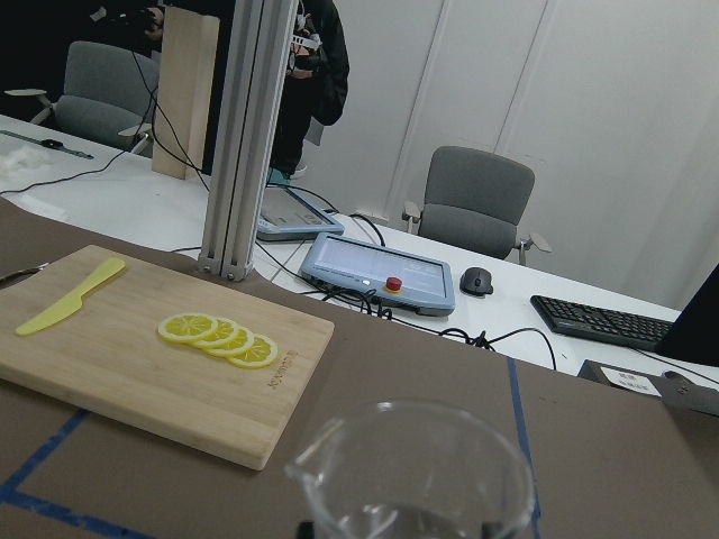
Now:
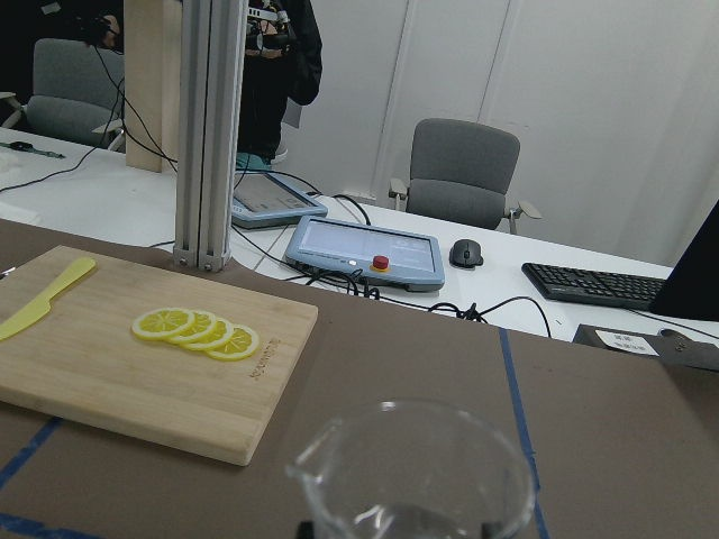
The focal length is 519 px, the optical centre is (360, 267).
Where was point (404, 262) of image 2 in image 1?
[417, 285]
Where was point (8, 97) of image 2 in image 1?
[38, 94]
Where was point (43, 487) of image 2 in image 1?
[70, 475]
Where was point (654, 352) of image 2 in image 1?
[657, 392]
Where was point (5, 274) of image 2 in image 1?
[39, 268]
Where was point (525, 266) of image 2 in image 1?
[533, 298]
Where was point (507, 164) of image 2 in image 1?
[520, 196]
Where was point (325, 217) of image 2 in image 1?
[341, 235]
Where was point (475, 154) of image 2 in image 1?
[490, 184]
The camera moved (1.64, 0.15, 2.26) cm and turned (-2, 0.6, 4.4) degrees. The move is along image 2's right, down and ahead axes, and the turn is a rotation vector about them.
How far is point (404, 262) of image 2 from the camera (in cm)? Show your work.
Same point in image 1: (417, 285)
Lens distortion: small
Without the rotation = (417, 285) rotated by (2, -0.6, -4.4) degrees = (412, 263)
Parallax in x = 412 - 404 = 8 px, too small to triangulate
Depth by eye: about 99.9 cm
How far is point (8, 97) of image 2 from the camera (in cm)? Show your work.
Same point in image 1: (38, 94)
Lens distortion: small
Without the rotation = (38, 94) rotated by (2, -0.6, -4.4) degrees = (13, 98)
Parallax in x = 13 - 8 = 5 px, too small to triangulate
Depth by eye: about 218.9 cm
